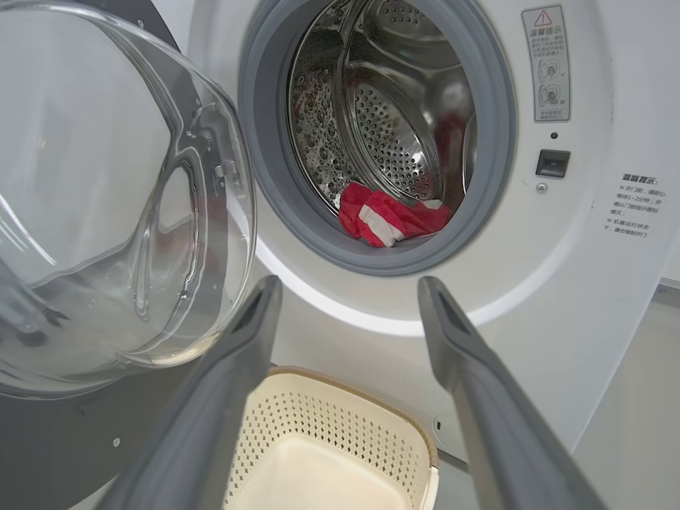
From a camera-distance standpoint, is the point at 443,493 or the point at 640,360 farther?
the point at 640,360

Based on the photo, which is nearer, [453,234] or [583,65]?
[583,65]

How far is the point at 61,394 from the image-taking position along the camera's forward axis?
222 millimetres

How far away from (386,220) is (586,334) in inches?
9.78

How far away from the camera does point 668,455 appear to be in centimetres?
50.5

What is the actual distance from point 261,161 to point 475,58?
0.896 ft

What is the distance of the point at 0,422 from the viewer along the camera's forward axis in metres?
0.186

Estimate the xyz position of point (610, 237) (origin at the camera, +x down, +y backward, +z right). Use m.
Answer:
(-0.013, -0.258, 0.202)

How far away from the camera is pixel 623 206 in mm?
244

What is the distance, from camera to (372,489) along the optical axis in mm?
485

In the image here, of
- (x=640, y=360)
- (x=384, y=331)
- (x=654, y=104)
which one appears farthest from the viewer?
(x=640, y=360)

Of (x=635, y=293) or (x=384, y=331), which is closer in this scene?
(x=635, y=293)

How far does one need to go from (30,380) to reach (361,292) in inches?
13.26

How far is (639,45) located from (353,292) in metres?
0.357

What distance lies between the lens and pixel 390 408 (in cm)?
44.4

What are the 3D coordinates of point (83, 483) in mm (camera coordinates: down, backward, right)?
(167, -243, -187)

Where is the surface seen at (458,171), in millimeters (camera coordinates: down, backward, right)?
(-160, -671, 227)

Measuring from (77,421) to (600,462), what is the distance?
0.657 meters

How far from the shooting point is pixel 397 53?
24.70 inches

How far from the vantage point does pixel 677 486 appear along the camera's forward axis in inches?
18.41

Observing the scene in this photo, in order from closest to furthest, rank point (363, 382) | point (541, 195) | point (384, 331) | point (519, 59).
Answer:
point (519, 59)
point (541, 195)
point (384, 331)
point (363, 382)

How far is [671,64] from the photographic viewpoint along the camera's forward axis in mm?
196

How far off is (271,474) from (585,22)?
2.026 feet
